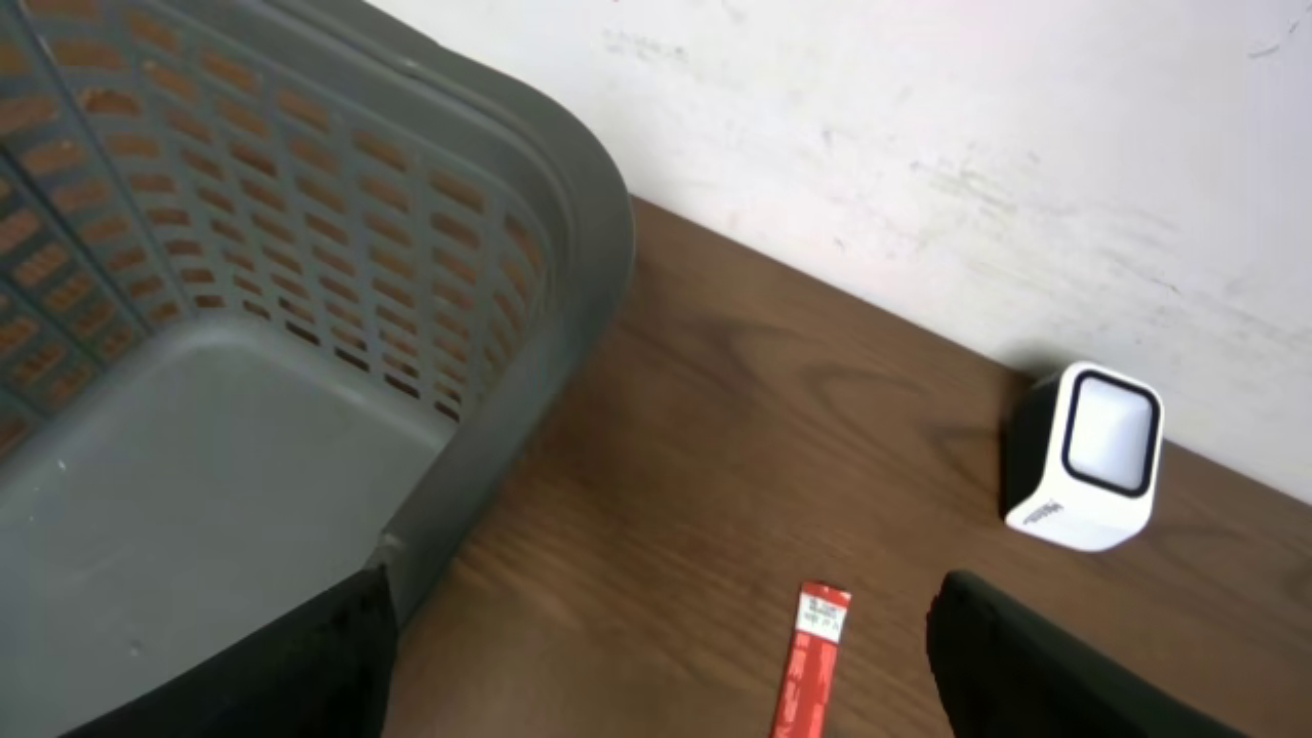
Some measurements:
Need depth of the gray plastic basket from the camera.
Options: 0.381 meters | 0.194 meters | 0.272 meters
0.381 meters
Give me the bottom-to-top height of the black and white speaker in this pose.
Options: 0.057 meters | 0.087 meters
0.087 meters
